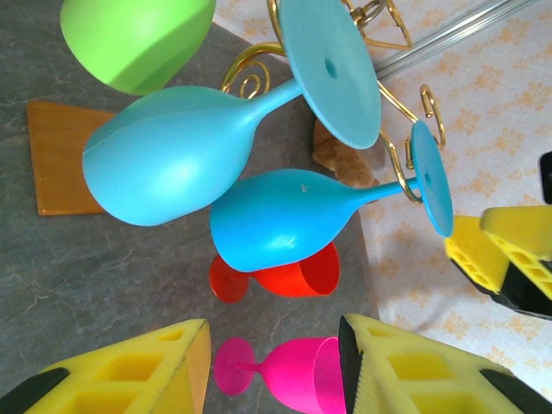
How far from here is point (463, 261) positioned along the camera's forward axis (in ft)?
0.846

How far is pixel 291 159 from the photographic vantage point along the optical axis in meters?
0.704

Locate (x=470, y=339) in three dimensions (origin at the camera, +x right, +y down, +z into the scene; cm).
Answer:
(42.2, 28.0, 71.4)

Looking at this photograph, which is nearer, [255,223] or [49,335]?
[255,223]

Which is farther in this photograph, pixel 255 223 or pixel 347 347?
pixel 255 223

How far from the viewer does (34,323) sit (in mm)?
322

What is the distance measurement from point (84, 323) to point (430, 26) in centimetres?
84.6

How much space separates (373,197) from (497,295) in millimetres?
125

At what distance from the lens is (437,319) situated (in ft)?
2.489

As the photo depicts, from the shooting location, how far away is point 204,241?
0.493 metres

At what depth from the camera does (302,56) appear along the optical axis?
122mm

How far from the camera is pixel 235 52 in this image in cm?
65.2

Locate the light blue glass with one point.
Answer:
[172,151]

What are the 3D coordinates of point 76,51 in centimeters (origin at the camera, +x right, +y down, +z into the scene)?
(-13.0, -10.4, 22.3)

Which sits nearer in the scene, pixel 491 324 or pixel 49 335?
pixel 49 335

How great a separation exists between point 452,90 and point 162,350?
0.859 m

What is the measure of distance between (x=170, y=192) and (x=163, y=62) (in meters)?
0.098

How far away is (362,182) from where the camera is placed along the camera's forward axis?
67.1cm
